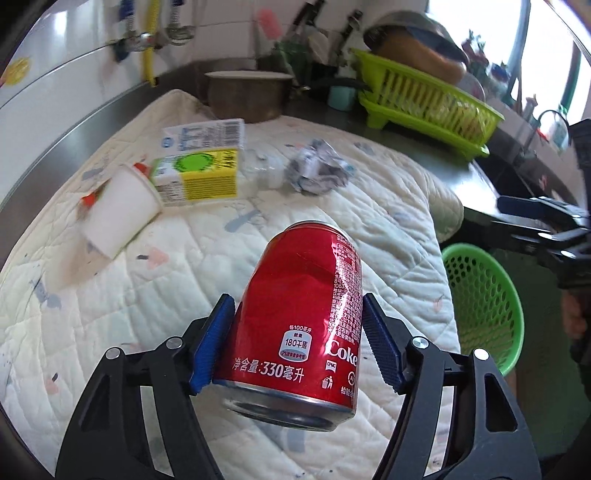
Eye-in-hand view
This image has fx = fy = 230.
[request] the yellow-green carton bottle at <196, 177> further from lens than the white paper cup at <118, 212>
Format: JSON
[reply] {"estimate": true}
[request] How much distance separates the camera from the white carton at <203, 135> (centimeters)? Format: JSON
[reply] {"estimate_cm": 24}
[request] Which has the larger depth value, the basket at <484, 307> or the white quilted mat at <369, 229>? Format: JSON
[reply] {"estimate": "basket"}
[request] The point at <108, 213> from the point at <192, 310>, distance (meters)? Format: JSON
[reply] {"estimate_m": 0.13}
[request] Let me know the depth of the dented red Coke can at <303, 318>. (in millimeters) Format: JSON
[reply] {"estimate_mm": 85}
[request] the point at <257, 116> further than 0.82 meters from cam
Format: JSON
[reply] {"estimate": false}
